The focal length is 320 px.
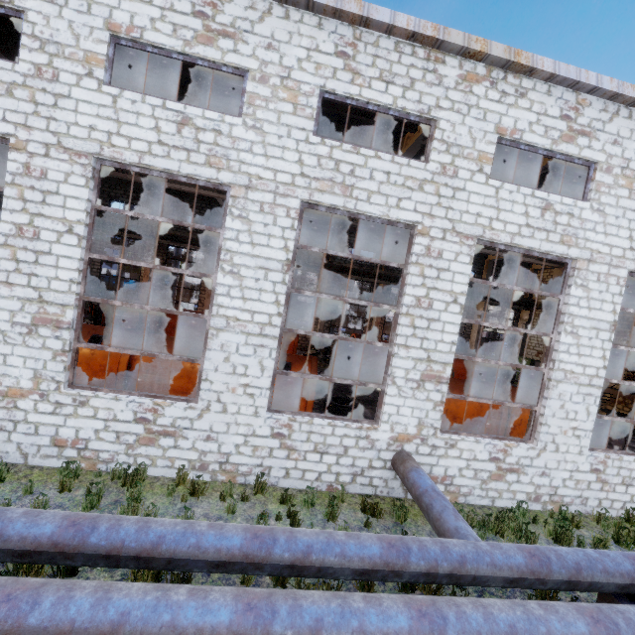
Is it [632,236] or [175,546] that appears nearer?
[175,546]

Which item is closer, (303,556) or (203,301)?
(303,556)

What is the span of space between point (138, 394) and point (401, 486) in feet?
22.7

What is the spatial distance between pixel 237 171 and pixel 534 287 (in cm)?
2929

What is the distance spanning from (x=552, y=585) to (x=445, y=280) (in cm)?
596

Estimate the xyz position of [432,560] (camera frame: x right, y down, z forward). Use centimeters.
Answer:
(171, 362, 473)

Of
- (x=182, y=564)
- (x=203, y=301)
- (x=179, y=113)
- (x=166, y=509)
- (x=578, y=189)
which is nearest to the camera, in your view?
(x=182, y=564)

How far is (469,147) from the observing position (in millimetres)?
7785

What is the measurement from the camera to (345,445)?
7.98 metres

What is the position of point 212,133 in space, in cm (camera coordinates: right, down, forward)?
(-232, -408, 703)

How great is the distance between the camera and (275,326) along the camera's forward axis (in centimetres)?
753

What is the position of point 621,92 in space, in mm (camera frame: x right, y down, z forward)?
(7528, -5563, 7859)

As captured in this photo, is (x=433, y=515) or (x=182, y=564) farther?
(x=433, y=515)

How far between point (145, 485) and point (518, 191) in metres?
11.3

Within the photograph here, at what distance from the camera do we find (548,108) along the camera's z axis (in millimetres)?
7961

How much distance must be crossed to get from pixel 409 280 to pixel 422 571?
5682mm

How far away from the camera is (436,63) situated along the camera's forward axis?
7.53 m

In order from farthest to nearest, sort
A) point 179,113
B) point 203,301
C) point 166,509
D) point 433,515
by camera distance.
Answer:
point 203,301 → point 179,113 → point 166,509 → point 433,515

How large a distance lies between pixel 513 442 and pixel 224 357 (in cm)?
804

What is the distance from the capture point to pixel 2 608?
10.1 feet

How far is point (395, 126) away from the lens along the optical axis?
34.7 ft

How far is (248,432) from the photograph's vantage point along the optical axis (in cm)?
764

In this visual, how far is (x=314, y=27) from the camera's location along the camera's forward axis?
281 inches
